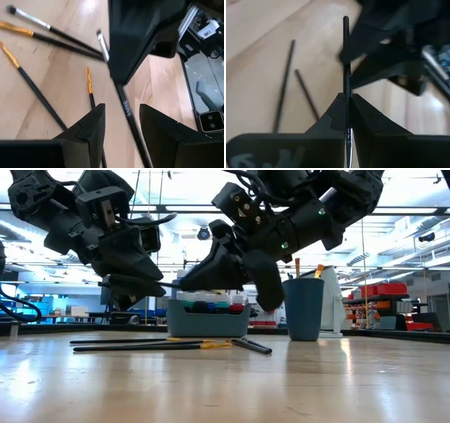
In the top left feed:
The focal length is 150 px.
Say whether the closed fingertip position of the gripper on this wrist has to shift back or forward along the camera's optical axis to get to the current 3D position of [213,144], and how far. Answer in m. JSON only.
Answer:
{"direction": "back", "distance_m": 0.069}

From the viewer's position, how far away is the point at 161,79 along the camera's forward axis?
334mm

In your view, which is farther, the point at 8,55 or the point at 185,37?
the point at 185,37

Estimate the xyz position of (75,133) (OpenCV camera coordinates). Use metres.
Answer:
(-0.016, 0.021, 0.064)

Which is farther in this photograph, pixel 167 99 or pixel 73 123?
pixel 167 99

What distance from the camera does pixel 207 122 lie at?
0.326 m

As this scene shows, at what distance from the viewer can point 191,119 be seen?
34.0 cm

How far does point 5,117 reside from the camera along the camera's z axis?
12.7 cm

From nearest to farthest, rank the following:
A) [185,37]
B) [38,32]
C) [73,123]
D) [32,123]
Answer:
[32,123] → [73,123] → [38,32] → [185,37]

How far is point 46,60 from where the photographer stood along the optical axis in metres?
0.176

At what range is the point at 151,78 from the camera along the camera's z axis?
1.018 feet

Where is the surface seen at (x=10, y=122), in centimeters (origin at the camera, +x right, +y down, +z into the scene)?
(-8.7, 3.3, 12.8)

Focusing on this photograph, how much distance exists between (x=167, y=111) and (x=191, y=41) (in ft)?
1.569

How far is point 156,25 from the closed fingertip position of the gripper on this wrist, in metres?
0.070

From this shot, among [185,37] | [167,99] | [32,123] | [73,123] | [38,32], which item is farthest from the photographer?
[185,37]

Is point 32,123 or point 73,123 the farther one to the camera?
point 73,123

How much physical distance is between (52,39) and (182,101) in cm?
30.5

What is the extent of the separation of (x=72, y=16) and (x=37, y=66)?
117mm

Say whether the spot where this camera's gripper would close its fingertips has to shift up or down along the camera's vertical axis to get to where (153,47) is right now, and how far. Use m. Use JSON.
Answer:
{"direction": "up", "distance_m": 0.053}

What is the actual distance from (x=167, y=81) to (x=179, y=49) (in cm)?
19.2

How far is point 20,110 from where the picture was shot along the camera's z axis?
136 millimetres

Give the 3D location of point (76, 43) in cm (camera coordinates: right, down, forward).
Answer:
(-5.1, -5.9, 21.9)

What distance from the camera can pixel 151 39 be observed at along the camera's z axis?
0.127m

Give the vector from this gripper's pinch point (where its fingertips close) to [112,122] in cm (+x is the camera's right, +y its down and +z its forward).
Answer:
(-0.8, 3.0, 8.7)

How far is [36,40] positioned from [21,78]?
0.056 m

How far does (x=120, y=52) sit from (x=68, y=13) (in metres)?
0.169

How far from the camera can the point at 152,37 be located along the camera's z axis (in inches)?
5.02
